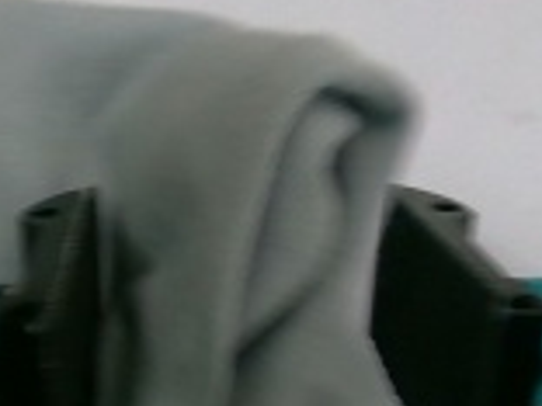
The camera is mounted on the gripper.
Input: Who's farther from the camera here, the spot at pixel (234, 265) or the spot at pixel (429, 119)?
Output: The spot at pixel (429, 119)
Input: Estimate the distance between the camera and the spot at pixel (71, 386).
Output: 78 millimetres
Input: Report the depth value at the spot at pixel (116, 331).
Output: 103 millimetres
Input: How far does the spot at pixel (265, 144) lie from the point of view of this shot?
Output: 101 millimetres
Input: depth of the spot at pixel (422, 230)
Output: 92 millimetres
Input: How far from the spot at pixel (234, 265) is the spot at pixel (265, 144)?
Output: 16 millimetres
